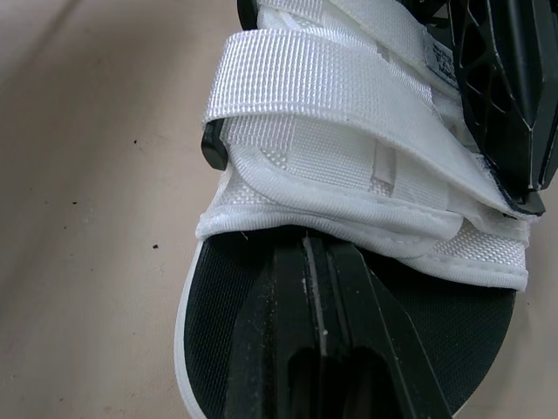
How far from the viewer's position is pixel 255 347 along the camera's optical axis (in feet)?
0.191

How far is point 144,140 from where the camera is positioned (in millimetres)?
145

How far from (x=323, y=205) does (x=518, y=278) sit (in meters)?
0.071

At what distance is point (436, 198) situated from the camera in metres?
0.089

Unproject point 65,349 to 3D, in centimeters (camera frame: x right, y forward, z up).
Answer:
(-6.4, 10.0, -4.1)

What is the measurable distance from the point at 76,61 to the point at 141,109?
4.7cm

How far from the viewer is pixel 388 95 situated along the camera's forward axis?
0.272 feet

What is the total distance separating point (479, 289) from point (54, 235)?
0.142 meters

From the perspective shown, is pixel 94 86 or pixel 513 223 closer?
pixel 513 223

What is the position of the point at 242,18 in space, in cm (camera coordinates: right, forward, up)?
(-1.0, 9.4, 5.3)

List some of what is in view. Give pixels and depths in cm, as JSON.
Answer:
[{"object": "folded straps", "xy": [323, 78], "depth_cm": 7.4}, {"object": "black footbed", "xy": [218, 305], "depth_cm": 8.7}]

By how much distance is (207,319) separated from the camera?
0.284 feet

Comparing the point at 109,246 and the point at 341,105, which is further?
the point at 109,246

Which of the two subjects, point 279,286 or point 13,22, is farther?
point 13,22

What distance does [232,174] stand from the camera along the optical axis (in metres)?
0.085

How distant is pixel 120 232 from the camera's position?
0.121 m

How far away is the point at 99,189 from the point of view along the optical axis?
12.9cm

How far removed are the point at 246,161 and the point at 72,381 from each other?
3.19 inches
